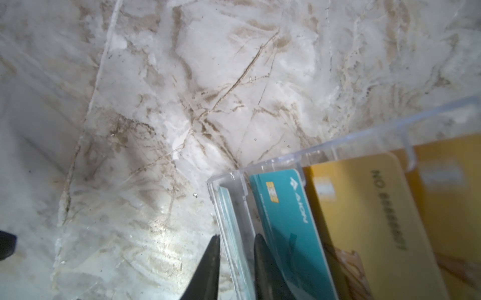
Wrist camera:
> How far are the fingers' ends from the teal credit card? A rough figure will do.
Something like 3 centimeters.
